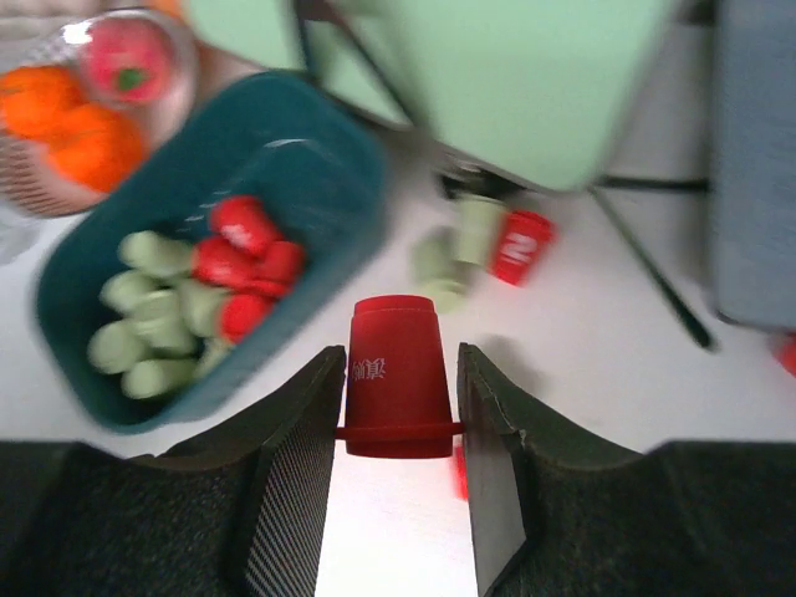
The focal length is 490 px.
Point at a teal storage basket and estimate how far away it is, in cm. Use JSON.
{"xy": [271, 142], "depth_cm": 38.6}
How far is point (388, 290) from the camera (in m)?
0.340
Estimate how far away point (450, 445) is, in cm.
13.4
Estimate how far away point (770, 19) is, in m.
0.283
